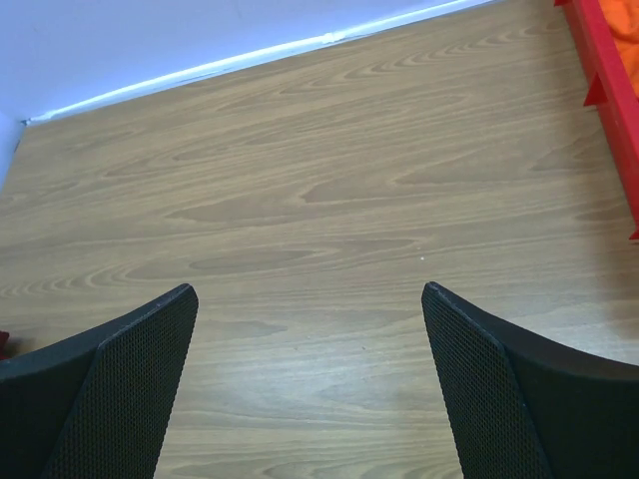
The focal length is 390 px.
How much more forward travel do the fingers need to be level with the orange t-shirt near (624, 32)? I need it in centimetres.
Roughly 30.9 centimetres.
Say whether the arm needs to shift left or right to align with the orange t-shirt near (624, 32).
Right, no doubt.
